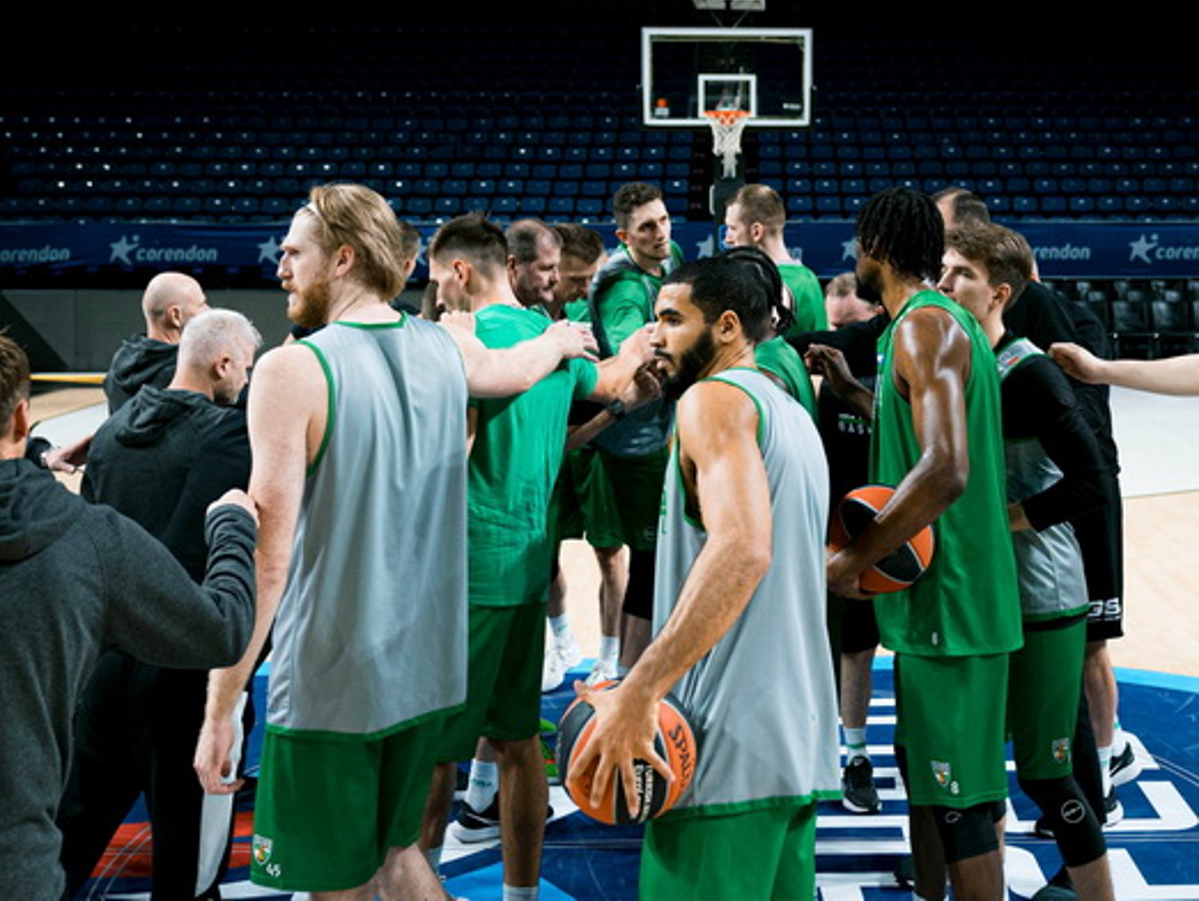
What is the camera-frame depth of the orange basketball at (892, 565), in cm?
293.1
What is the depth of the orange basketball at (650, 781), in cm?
230.7
